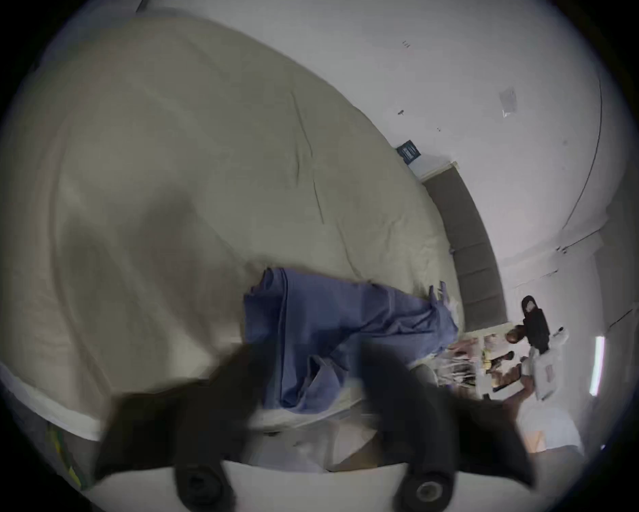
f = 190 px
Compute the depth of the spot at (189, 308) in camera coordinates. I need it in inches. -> The camera is 4.6 inches from the spot at (189, 308).
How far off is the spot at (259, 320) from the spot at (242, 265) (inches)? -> Estimated: 2.0 inches.
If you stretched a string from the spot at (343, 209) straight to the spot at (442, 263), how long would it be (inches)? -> Approximately 30.2 inches.
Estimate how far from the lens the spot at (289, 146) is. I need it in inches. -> It's about 10.3 inches away.
